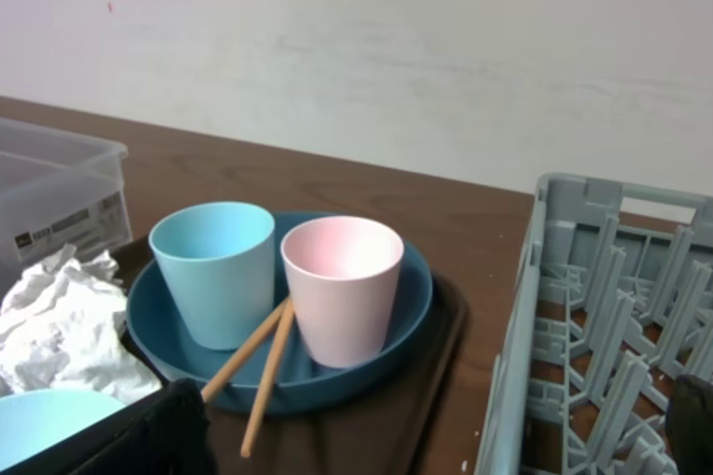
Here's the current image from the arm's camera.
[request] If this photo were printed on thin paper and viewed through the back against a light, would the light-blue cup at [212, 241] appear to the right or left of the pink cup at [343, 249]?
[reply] right
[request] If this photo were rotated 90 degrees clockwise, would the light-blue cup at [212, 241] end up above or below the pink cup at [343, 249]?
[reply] above
